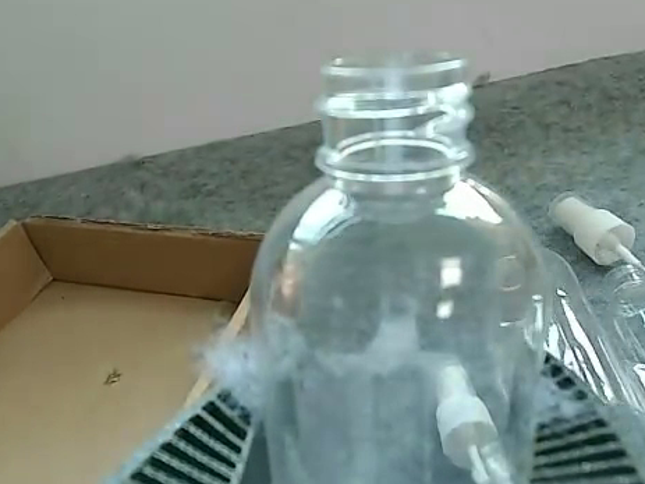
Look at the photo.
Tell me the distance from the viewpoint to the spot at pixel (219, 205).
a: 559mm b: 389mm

b

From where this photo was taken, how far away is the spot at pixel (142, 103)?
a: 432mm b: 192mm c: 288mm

a

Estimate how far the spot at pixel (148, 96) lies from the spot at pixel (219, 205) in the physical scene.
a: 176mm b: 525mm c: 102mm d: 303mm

c

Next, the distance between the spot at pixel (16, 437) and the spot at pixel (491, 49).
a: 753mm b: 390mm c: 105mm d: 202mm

b

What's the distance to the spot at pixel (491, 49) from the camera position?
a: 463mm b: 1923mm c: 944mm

a

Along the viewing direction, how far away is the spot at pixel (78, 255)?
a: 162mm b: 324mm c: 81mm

b

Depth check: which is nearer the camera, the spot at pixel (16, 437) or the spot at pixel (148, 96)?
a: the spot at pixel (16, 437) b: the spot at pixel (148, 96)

a

